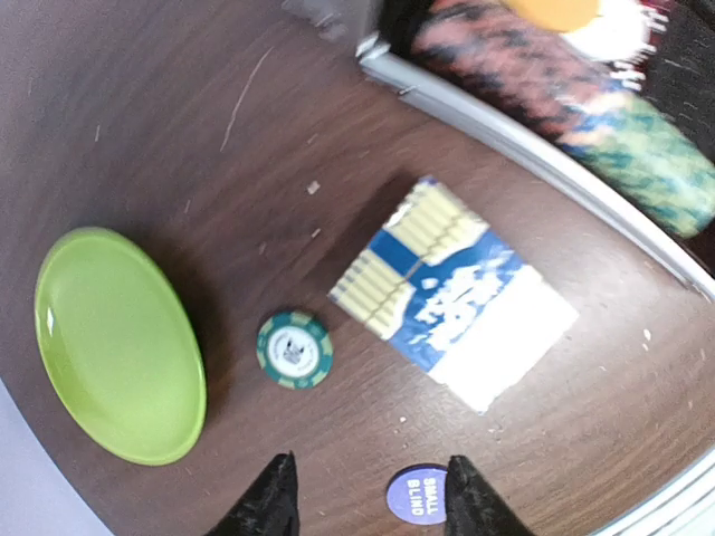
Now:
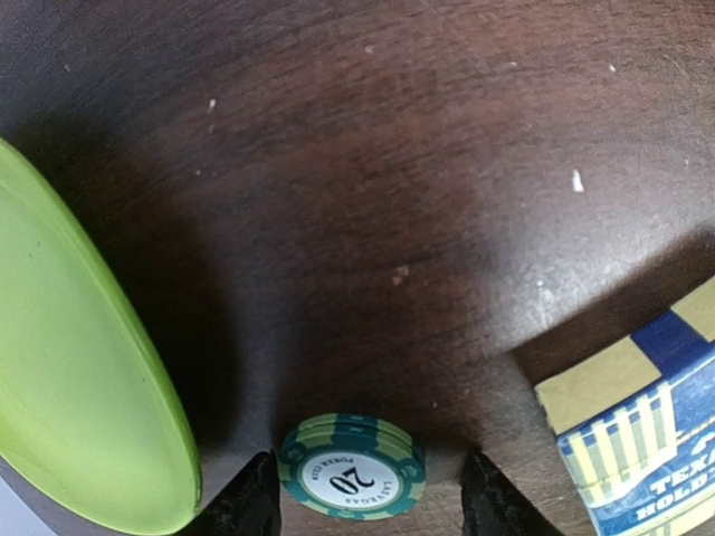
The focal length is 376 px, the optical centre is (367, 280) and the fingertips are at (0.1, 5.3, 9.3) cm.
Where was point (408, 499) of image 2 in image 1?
[325, 356]
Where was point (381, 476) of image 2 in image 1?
[304, 341]
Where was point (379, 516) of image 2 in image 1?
[320, 377]
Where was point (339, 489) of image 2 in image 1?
[290, 362]
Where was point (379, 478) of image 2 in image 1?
[304, 343]
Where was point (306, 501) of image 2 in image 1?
[279, 380]
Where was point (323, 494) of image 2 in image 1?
[284, 369]
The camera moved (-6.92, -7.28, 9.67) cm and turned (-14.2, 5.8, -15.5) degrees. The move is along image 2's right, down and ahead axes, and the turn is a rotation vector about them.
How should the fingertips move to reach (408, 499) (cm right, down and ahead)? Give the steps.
Match in image 1: (325, 356)
Lens distortion: too large to triangulate
Depth ~ 8.8 cm
Right of the camera ~ 1.1 cm
Down from the camera ~ 5.9 cm
Offset = (right, down, depth) - fingertips = (1.1, 5.9, 8.8) - (0.1, 5.3, 9.3) = (1.0, 0.6, -0.5) cm
Is that point where the fingertips would close? yes
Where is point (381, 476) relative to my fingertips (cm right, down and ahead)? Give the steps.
Match in image 1: (304, 341)
Lens distortion: large, but it has little effect on this depth
Without the rotation = (304, 341) rotated by (14.2, -5.8, 15.5) degrees = (263, 224)
Disparity in y = 224 - 476 = -252 px
Pixels from centre = 224 - 280 = -56 px
Depth = (focal length * move down - pixels from centre * move ahead) / disparity = (376 * (-7.28) - (-56) * 9.67) / (-252) = (-2737.28 - (-541.52)) / (-252) = -2195.76 / (-252) = 8.7 cm
Right of the camera ~ 0.4 cm
Down from the camera ~ 5.0 cm
Offset = (right, down, depth) - fingertips = (0.4, 5.0, 8.7) - (0.1, 5.3, 9.3) = (0.3, -0.3, -0.6) cm
Is that point where the fingertips would close? yes
